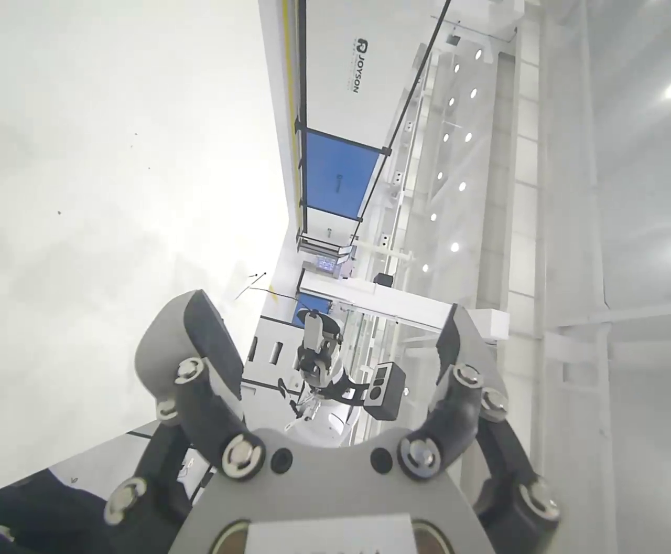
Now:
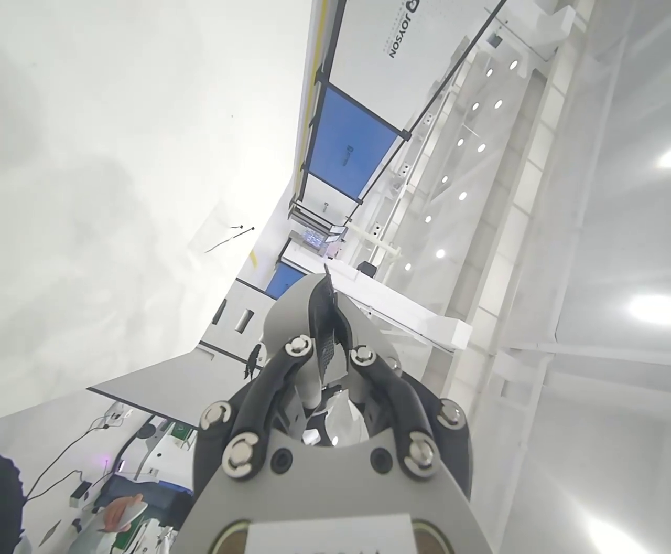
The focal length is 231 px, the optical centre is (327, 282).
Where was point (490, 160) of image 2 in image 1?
[480, 146]
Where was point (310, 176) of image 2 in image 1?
[309, 209]
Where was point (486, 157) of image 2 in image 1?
[475, 144]
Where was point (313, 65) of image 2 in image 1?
[290, 119]
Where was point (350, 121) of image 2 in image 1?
[333, 153]
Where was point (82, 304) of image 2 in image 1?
hidden
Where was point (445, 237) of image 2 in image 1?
[455, 230]
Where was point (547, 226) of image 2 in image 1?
[560, 193]
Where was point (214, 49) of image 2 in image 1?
[214, 172]
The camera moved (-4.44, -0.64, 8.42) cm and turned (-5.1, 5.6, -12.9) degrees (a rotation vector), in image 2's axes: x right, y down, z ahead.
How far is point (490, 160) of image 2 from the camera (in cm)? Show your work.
Match in image 1: (480, 146)
Lens distortion: small
Without the rotation = (480, 146) rotated by (5.1, -5.6, 12.9) degrees = (484, 162)
Disparity in x = 484 - 490 = -6 px, too small to triangulate
Estimated depth: about 403.3 cm
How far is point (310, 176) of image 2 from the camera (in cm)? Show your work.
Match in image 1: (309, 209)
Lens distortion: small
Without the rotation = (309, 209) rotated by (5.1, -5.6, 12.9) degrees = (305, 180)
Disparity in x = 305 - 310 = -5 px, too small to triangulate
Estimated depth: about 247.6 cm
